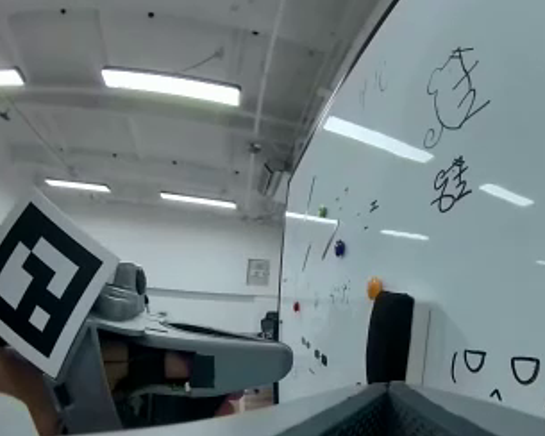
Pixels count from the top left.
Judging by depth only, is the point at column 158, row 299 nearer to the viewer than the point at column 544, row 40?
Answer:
No
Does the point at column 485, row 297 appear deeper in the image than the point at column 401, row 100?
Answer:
No
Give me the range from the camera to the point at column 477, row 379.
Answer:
0.128m
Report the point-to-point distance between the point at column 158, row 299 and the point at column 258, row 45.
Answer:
4.530m
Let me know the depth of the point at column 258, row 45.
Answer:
2.595m
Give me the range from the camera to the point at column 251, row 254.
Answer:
5.570m
